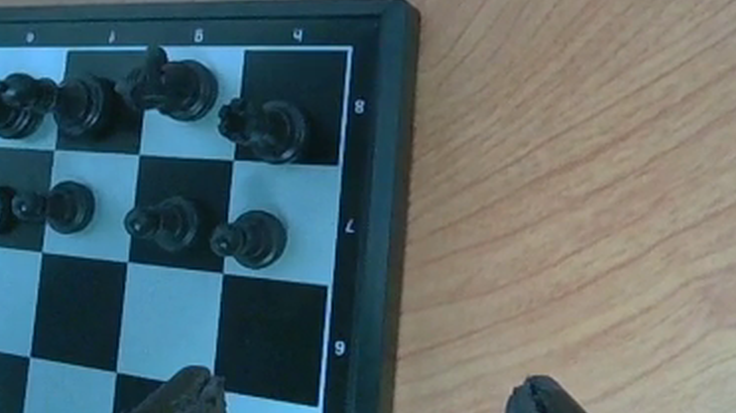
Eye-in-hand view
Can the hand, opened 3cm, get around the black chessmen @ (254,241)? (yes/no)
yes

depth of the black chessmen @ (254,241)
204mm

